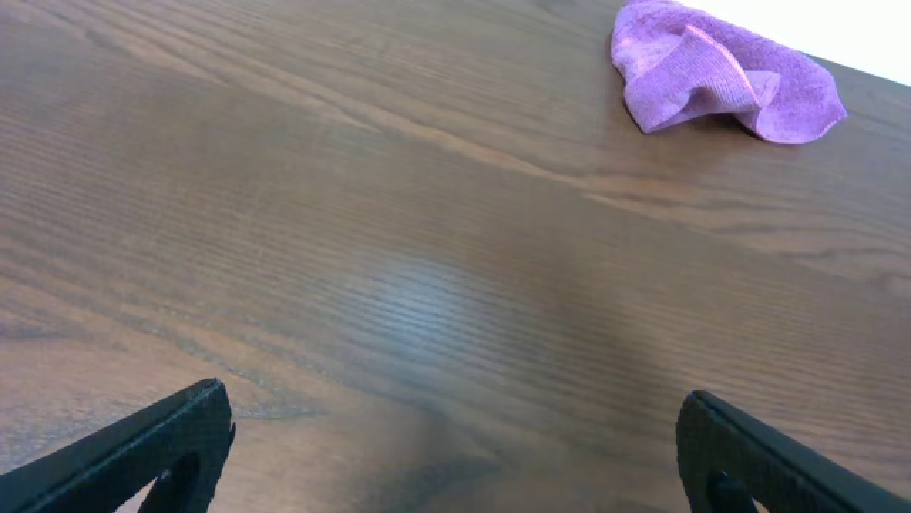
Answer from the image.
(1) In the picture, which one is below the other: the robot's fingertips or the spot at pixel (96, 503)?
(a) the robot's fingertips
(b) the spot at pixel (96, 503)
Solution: b
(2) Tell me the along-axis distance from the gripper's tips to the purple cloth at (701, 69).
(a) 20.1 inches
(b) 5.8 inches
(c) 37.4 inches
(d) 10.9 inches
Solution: d
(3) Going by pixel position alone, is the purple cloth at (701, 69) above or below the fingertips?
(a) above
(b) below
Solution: a
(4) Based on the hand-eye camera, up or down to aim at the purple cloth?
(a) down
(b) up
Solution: b
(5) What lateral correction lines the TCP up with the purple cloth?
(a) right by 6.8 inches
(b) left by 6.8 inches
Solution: a
